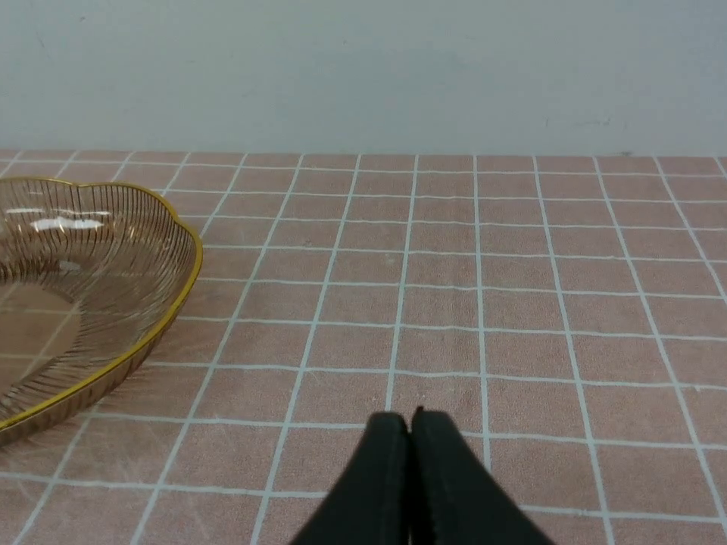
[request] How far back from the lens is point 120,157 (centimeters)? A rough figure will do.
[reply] The depth is 58 cm.
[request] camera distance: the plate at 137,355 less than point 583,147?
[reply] Yep.
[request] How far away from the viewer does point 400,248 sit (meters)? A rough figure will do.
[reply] About 0.45 m.
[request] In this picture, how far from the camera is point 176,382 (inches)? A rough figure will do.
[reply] The depth is 14 in.
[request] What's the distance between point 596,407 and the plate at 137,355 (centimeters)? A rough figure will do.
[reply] It's about 22 cm.
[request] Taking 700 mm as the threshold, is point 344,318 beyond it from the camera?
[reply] Nope.
